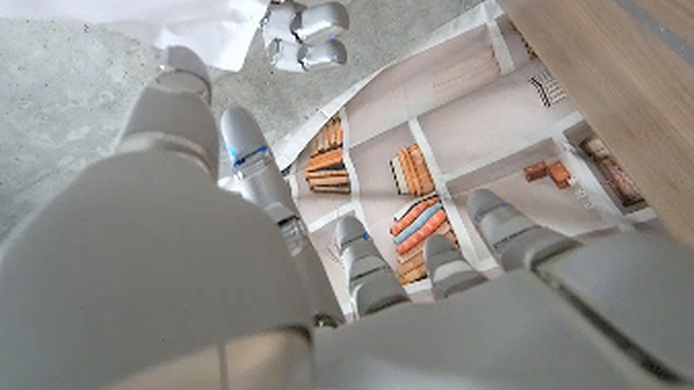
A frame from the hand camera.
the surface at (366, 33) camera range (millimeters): 1006
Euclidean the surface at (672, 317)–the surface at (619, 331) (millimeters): 7
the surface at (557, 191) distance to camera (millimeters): 722
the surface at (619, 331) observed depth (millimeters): 66
